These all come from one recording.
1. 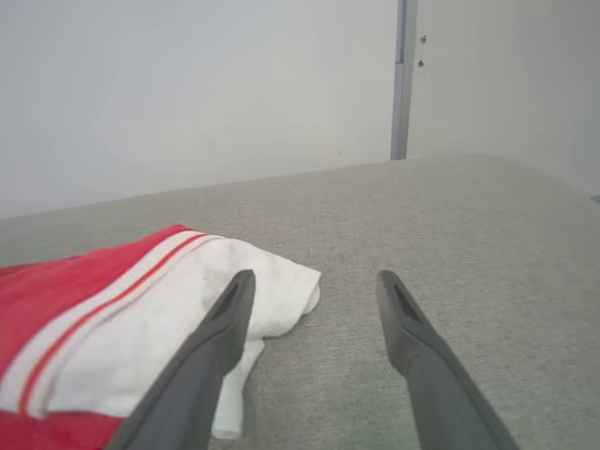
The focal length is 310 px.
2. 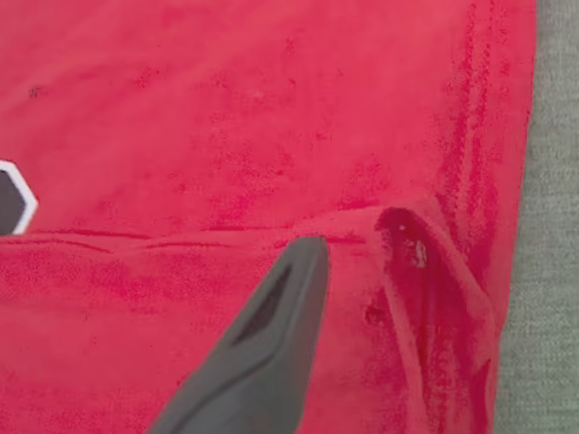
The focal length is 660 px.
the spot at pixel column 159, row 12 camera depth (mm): 231
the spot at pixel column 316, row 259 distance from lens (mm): 101
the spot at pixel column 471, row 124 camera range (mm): 165
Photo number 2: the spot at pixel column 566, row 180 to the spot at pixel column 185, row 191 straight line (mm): 104
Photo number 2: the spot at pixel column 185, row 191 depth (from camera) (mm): 194
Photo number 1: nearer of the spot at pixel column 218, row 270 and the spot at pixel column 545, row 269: spot at pixel column 218, row 270
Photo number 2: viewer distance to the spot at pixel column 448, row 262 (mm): 148
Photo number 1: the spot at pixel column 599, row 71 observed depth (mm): 562
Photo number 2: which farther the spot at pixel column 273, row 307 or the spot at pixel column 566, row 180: spot at pixel column 566, row 180
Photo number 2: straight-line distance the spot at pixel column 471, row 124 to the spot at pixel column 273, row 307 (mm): 93
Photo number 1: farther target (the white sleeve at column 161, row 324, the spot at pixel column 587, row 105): spot at pixel column 587, row 105
